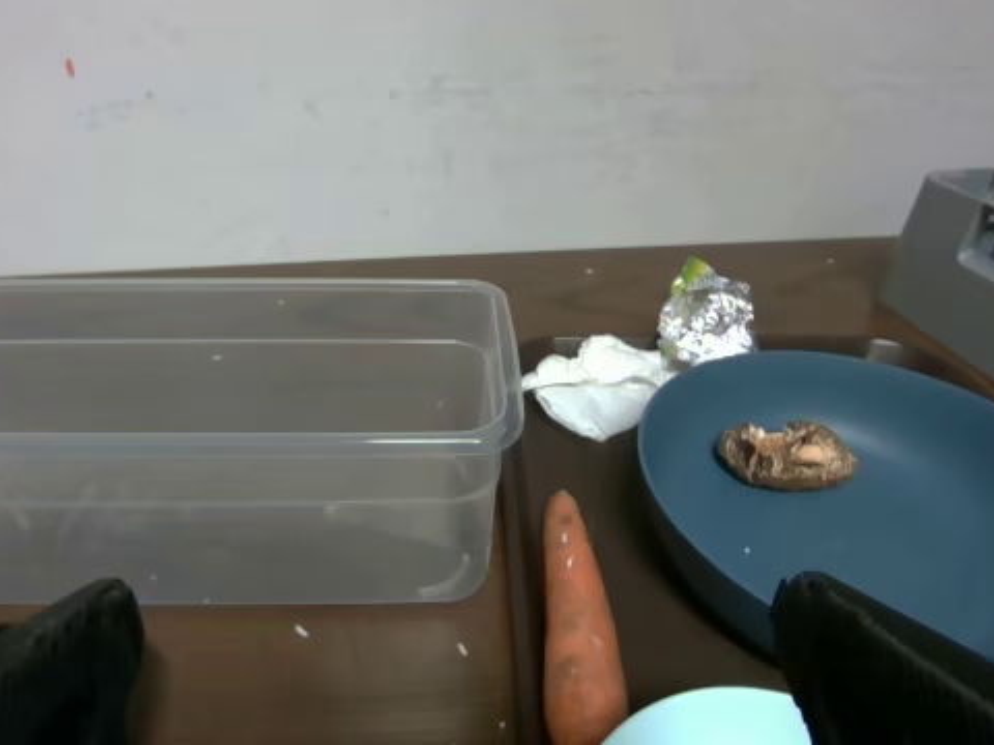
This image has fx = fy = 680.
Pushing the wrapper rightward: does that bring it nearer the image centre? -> no
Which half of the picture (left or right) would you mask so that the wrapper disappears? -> right
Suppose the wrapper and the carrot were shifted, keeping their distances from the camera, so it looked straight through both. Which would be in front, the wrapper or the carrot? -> the carrot
